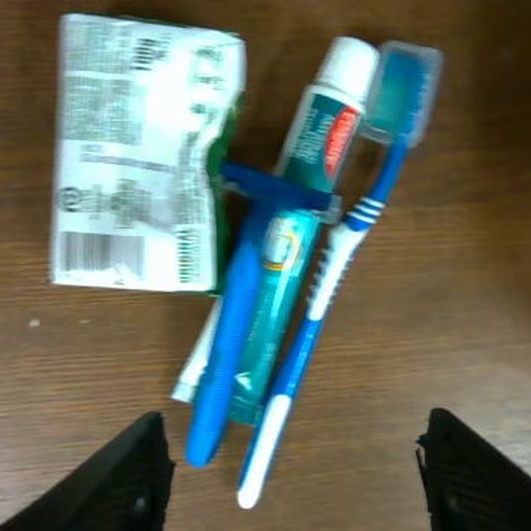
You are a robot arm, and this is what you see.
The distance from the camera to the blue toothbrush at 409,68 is 17.3 centimeters.
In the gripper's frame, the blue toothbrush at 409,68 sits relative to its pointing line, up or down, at 6.1 centimeters up.
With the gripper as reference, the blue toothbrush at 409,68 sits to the right.
